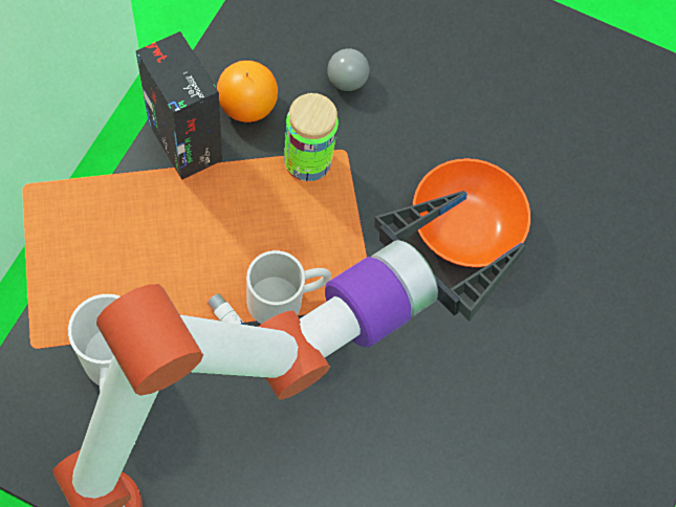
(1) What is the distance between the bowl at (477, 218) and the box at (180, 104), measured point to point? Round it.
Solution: 0.4 m.
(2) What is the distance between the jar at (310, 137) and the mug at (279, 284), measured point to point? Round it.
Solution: 0.2 m.
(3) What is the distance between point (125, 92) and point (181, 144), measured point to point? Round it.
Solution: 1.1 m.
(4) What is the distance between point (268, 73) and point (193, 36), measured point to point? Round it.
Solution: 1.1 m.
